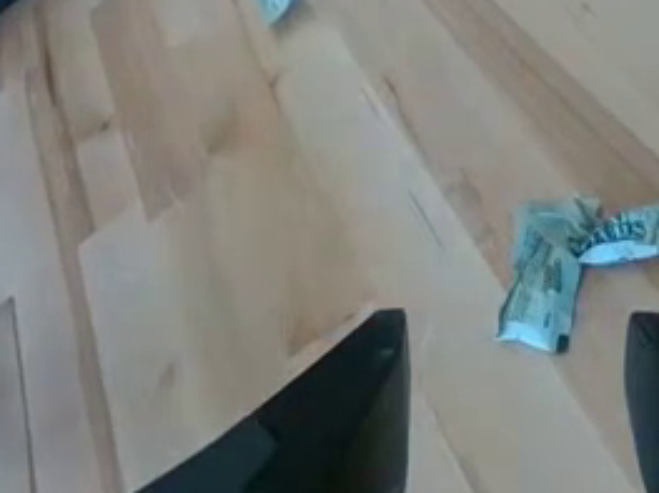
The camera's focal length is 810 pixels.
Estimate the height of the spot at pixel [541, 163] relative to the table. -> Its height is 0.000 meters.
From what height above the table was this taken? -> It's 0.260 meters up.
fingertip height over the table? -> The drop is 0.162 meters.
